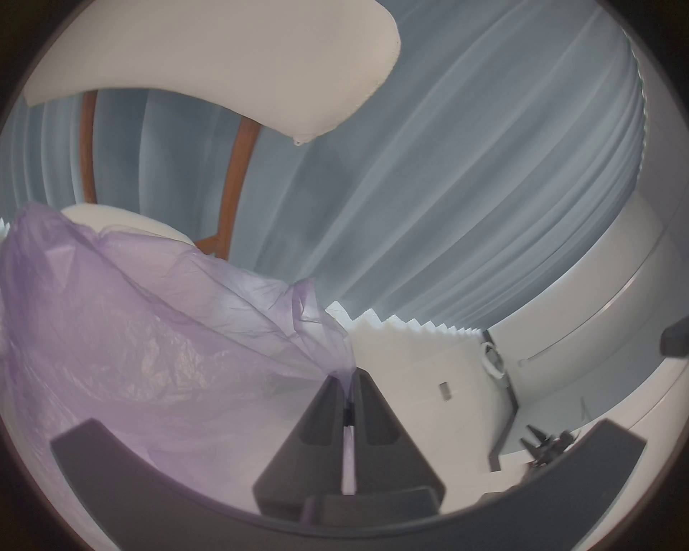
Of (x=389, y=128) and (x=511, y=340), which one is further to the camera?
(x=511, y=340)

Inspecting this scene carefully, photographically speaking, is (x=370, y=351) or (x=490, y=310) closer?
(x=370, y=351)

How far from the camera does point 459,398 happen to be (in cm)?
99.1

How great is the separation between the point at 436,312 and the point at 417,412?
59.0 cm

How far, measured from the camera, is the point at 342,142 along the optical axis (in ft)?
1.006

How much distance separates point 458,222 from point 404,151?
280mm

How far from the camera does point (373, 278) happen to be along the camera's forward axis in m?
0.727

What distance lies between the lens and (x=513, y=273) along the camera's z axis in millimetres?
894

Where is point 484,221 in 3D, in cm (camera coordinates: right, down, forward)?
(53.0, -20.6, 58.5)

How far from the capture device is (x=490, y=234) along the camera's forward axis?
1.940 ft

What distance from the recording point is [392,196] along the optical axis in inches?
16.98

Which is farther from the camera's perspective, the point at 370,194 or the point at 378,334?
the point at 378,334

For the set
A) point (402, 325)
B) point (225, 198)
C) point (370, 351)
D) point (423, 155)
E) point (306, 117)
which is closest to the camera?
point (306, 117)

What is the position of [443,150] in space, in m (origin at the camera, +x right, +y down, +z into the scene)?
(0.220, -0.280, 0.335)

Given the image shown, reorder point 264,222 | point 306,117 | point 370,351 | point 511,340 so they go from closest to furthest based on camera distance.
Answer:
point 306,117 → point 264,222 → point 370,351 → point 511,340

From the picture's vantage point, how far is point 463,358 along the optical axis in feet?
4.303

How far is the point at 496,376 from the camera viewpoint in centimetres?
142.7

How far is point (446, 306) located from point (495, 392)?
130.7 cm

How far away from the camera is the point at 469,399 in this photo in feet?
3.434

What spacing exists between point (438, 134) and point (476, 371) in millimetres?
1811

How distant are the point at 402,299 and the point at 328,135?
74.2cm

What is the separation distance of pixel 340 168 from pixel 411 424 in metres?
1.033

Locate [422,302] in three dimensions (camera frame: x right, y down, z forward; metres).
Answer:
(0.419, 0.143, 0.947)
